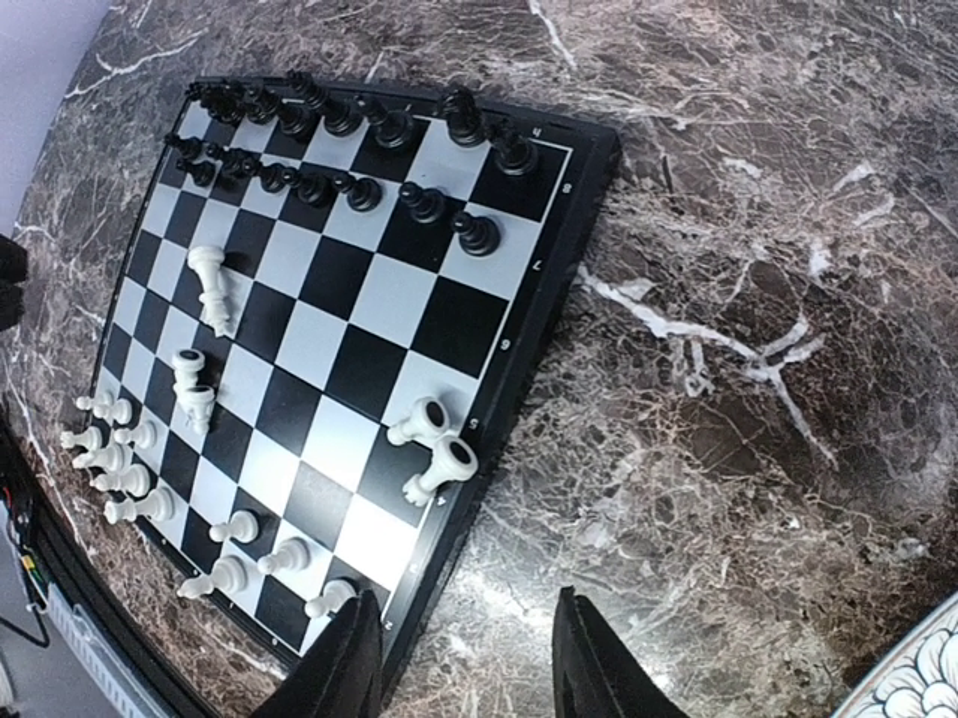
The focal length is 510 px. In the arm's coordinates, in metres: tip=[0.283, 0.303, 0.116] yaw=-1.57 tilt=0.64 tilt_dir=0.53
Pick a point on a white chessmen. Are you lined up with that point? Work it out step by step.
White chessmen: at (454, 459)
Spot straight below the gripper: (562, 516)
Error right in the picture ≈ -0.032 m
Error up in the picture ≈ 0.025 m
Picture right, in the arm's axes = (cos(yaw), sin(yaw)) = (cos(-1.57), sin(-1.57)) = (0.001, -1.000)
Picture up, in the arm's axes = (-sin(yaw), cos(yaw)) = (1.000, 0.001)
Move = error right * picture right + error up * picture up = -0.032 * (0.001, -1.000) + 0.025 * (1.000, 0.001) = (0.025, 0.032) m
New position = tip + move = (0.283, 0.303) + (0.025, 0.032) = (0.308, 0.335) m
Length of the move = sqrt(0.025^2 + 0.032^2) = 0.041 m
Lined up (within 0.02 m)? 0.041 >= 0.02, so no
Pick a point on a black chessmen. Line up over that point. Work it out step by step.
Black chessmen: at (476, 232)
Spot straight below the gripper: (562, 516)
Error right in the picture ≈ -0.023 m
Error up in the picture ≈ 0.105 m
Picture right, in the arm's axes = (cos(yaw), sin(yaw)) = (cos(-1.57), sin(-1.57)) = (0.001, -1.000)
Picture up, in the arm's axes = (-sin(yaw), cos(yaw)) = (1.000, 0.001)
Move = error right * picture right + error up * picture up = -0.023 * (0.001, -1.000) + 0.105 * (1.000, 0.001) = (0.105, 0.023) m
New position = tip + move = (0.283, 0.303) + (0.105, 0.023) = (0.388, 0.326) m
Length of the move = sqrt(0.105^2 + 0.023^2) = 0.107 m
Lined up already (within 0.02 m)? 0.107 >= 0.02, so no
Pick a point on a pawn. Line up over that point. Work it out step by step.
Pawn: at (364, 193)
Spot straight below the gripper: (562, 516)
Error right in the picture ≈ -0.074 m
Error up in the picture ≈ 0.132 m
Picture right, in the arm's axes = (cos(yaw), sin(yaw)) = (cos(-1.57), sin(-1.57)) = (0.001, -1.000)
Picture up, in the arm's axes = (-sin(yaw), cos(yaw)) = (1.000, 0.001)
Move = error right * picture right + error up * picture up = -0.074 * (0.001, -1.000) + 0.132 * (1.000, 0.001) = (0.132, 0.074) m
New position = tip + move = (0.283, 0.303) + (0.132, 0.074) = (0.415, 0.377) m
Length of the move = sqrt(0.132^2 + 0.074^2) = 0.151 m
Lined up already (within 0.02 m)? 0.151 >= 0.02, so no
